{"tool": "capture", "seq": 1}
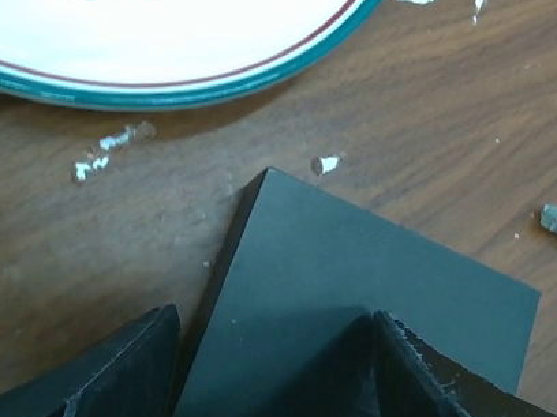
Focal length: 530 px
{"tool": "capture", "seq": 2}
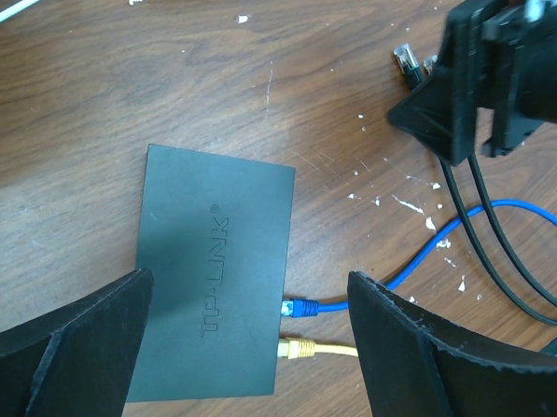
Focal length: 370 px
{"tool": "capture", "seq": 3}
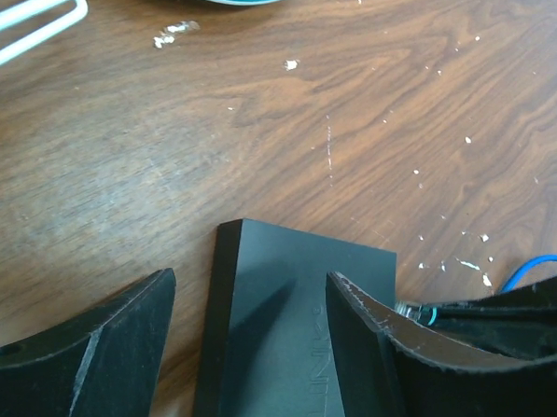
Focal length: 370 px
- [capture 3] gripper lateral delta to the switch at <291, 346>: 1.8 cm right
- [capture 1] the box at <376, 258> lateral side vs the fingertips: Right
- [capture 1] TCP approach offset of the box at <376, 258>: 1.9 cm
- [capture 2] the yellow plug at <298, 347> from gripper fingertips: 13.8 cm
